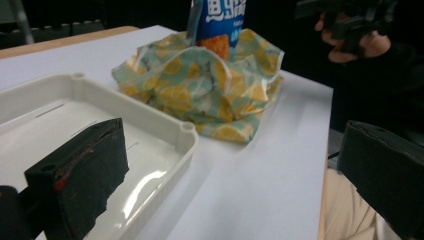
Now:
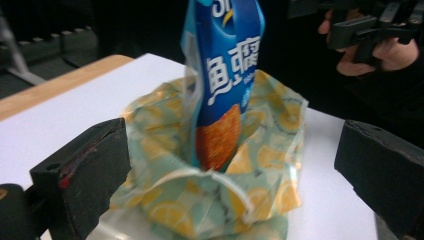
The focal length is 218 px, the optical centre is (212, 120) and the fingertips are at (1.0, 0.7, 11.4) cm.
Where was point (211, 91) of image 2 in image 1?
[208, 13]
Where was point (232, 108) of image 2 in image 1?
[223, 36]
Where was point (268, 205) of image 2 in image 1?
[242, 87]
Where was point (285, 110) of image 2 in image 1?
[267, 61]
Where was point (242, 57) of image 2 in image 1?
[233, 5]
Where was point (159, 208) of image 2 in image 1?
[167, 88]
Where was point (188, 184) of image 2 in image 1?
[189, 72]
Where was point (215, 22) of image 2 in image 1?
out of view
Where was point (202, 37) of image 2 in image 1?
out of view
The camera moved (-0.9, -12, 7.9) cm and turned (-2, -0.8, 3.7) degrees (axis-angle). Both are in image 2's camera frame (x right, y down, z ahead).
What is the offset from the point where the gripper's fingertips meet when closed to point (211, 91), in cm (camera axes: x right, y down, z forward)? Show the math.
In image 1: (208, 13)
Lens distortion: small
Without the rotation = (208, 13) rotated by (2, 0.8, -3.7) degrees = (204, 4)
Parallax in y = 4 - 91 = -87 px
Pixels from centre = 4 - 120 = -116 px
Depth = (focal length · move down - pixels from centre · move ahead) / parallax = (218 · (-12) - (-116) · 7.9) / (-87) = (-2616 - (-916.4)) / (-87) = -1699.6 / (-87) = 19.5 cm
Right of the camera = (x - centre x) · depth / focal length = (211 - 212) · 19.5 / 218 = -0.1 cm
Down from the camera = (y - centre y) · depth / focal length = (91 - 120) · 19.5 / 218 = -2.6 cm
From the fingertips = (right, down, depth) - fingertips = (-0.1, -2.6, 19.5) - (1.0, 0.7, 11.4) = (-1.1, -3.3, 8.1) cm
If I closed now, would that point be between the fingertips? no
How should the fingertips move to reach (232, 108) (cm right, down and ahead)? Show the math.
In image 1: (223, 36)
Lens distortion: small
Without the rotation = (223, 36) rotated by (2, 0.8, -3.7) degrees = (220, 26)
Parallax in y = 26 - 108 = -82 px
Pixels from centre = 26 - 120 = -94 px
Depth = (focal length · move down - pixels from centre · move ahead) / parallax = (218 · (-12) - (-94) · 7.9) / (-82) = (-2616 - (-742.6)) / (-82) = -1873.4 / (-82) = 22.8 cm
Right of the camera = (x - centre x) · depth / focal length = (232 - 212) · 22.8 / 218 = 2.1 cm
Down from the camera = (y - centre y) · depth / focal length = (108 - 120) · 22.8 / 218 = -1.3 cm
From the fingertips = (right, down, depth) - fingertips = (2.1, -1.3, 22.8) - (1.0, 0.7, 11.4) = (1.1, -2.0, 11.4) cm
If I closed now, would that point be between the fingertips? no
